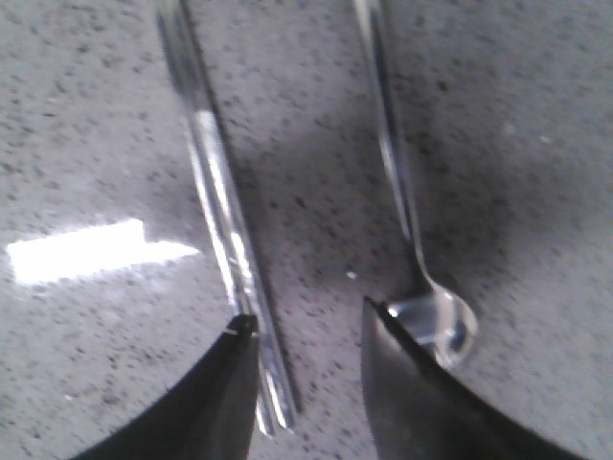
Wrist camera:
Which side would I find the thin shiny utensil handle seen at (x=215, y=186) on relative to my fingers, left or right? left
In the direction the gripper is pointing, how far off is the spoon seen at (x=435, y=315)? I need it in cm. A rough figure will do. 5
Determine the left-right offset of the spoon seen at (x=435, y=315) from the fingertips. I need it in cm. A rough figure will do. right 4
